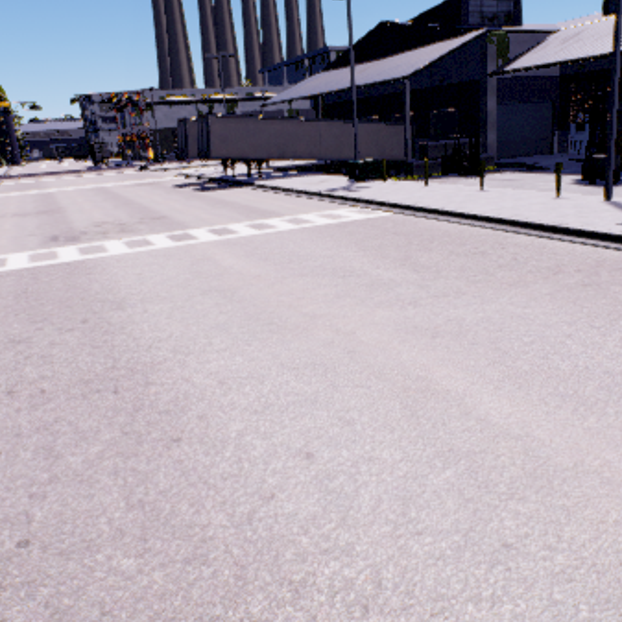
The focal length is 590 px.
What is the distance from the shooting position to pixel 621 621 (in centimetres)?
370

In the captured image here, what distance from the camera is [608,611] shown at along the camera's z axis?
3.78 metres

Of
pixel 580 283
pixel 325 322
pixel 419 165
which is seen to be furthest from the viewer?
pixel 419 165

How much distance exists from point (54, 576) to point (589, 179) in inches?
997

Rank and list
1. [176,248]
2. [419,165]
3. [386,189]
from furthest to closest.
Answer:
[419,165]
[386,189]
[176,248]

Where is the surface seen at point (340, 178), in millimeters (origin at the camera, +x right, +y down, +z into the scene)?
(1834, -8048, 35385)

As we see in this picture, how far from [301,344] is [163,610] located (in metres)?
5.17

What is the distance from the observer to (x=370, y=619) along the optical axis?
12.8 ft

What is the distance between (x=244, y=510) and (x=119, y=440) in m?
2.11

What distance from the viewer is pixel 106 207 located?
3120cm

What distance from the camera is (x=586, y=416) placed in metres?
6.19

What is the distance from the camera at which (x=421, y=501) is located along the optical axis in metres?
5.06

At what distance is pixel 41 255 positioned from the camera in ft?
60.5

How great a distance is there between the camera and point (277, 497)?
5301 mm

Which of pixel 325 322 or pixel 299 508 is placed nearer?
pixel 299 508

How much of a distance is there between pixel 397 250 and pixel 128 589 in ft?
39.1

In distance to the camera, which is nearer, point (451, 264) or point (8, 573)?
point (8, 573)

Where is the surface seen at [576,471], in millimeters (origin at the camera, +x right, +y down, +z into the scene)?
(2398, 1439, 5258)

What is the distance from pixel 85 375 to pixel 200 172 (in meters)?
46.2

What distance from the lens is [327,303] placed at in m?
11.0

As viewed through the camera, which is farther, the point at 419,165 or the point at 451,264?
the point at 419,165

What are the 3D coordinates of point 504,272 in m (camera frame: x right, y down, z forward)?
(4.06, -0.82, 12.17)

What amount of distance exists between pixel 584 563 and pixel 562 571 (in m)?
0.19
